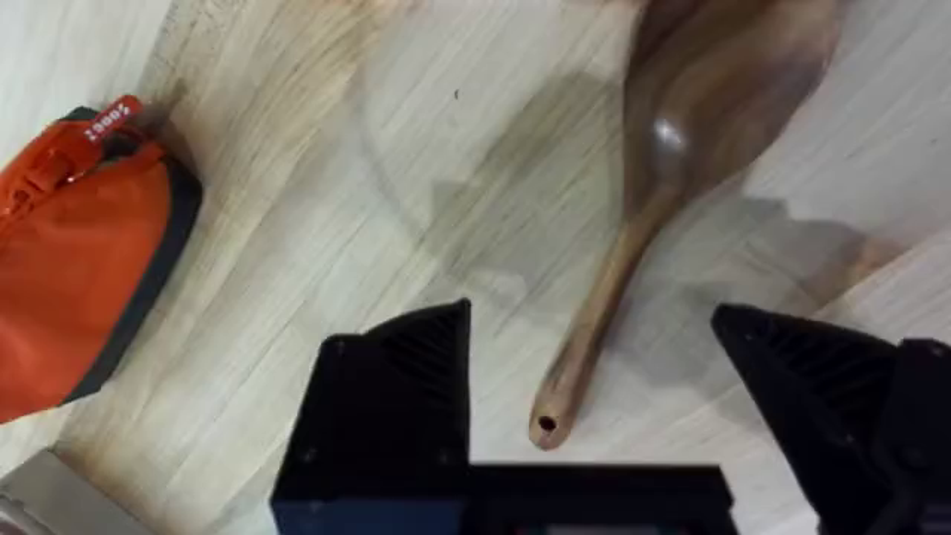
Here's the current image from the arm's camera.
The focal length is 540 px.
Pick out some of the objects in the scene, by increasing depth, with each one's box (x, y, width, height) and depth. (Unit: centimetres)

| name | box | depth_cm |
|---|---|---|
| brown wooden spoon | [529, 0, 314, 449] | 21.1 |
| orange pouch | [0, 97, 202, 325] | 25.5 |

